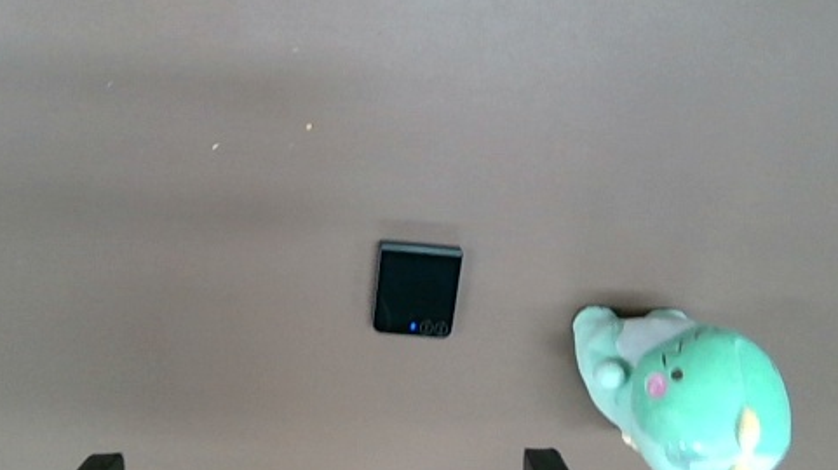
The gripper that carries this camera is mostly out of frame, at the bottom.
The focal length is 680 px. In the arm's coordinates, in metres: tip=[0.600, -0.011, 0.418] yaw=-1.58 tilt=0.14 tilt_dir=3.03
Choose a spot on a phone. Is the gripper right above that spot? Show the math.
Phone: at (415, 289)
Where the gripper would land: (359, 165)
Offset right in the image ≈ 0.048 m
Offset up in the image ≈ -0.110 m
Image right, in the arm's axes = (cos(yaw), sin(yaw)) = (cos(-1.58), sin(-1.58)) = (-0.009, -1.000)
Image up, in the arm's axes = (-sin(yaw), cos(yaw)) = (1.000, -0.009)
Move = offset right × image right + offset up × image up = 0.048 × (-0.009, -1.000) + (-0.110) × (1.000, -0.009) = (-0.110, -0.047) m
Target = tip + move = (0.600, -0.011) + (-0.110, -0.047) = (0.490, -0.058) m
Distance to move = √((-0.110)² + (-0.047)²) = 0.120 m
Lined up (within 0.02 m)? 0.120 ≥ 0.02, so no
